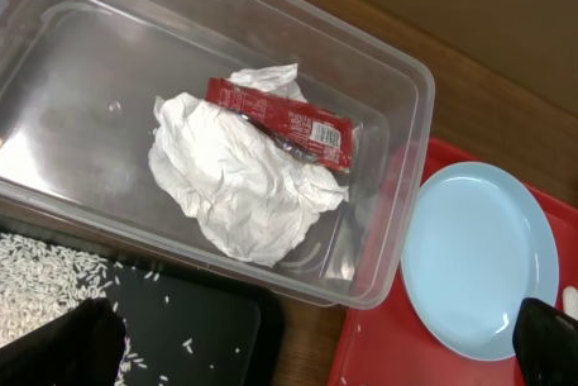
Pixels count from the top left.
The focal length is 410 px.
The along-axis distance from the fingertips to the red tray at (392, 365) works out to 0.174 m.
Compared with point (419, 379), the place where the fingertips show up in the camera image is higher.
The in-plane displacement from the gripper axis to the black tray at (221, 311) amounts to 0.075 m to the left and 0.162 m down.
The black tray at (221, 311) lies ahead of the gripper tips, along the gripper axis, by 0.166 m.
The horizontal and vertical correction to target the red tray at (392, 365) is 0.063 m to the right and 0.230 m down.
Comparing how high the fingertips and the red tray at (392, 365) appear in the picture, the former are higher.
